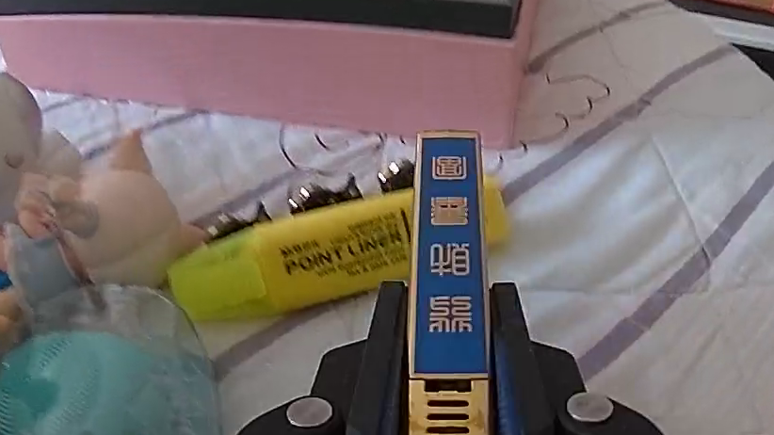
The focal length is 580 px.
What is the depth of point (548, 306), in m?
0.161
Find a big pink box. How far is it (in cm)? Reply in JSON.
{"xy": [367, 2], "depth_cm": 19.7}
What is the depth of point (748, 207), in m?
0.192
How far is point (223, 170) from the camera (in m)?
0.211
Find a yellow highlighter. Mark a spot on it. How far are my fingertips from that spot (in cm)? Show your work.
Where the fingertips would meet: at (448, 316), depth ≈ 12.9 cm
Yellow highlighter: at (314, 257), depth ≈ 15.9 cm
Forward = object depth - fingertip depth = 15.9 - 12.9 = 3.0 cm
Right of the fingertips ≈ -3.7 cm
Down from the fingertips ≈ -0.8 cm
Total distance = sqrt(forward^2 + right^2 + down^2) = sqrt(3.0^2 + (-3.7)^2 + (-0.8)^2) = 4.8 cm
